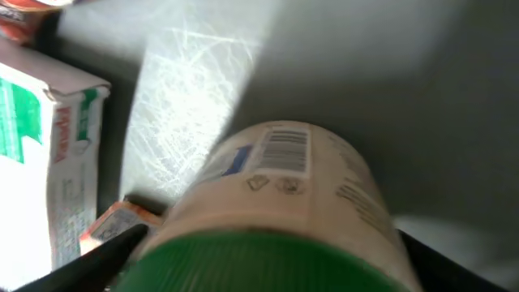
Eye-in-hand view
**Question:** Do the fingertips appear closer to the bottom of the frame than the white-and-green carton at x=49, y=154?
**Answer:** yes

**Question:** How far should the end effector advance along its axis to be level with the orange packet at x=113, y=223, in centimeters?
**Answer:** approximately 1.7 centimeters

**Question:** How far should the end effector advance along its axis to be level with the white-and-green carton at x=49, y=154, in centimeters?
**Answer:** approximately 0.6 centimeters

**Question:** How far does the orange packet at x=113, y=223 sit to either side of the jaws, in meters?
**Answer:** 0.064 meters to the left

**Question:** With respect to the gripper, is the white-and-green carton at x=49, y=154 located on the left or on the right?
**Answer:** left

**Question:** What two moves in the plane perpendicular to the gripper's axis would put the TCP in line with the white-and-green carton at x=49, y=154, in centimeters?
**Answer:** 7.1 centimeters to the left and 3.1 centimeters up

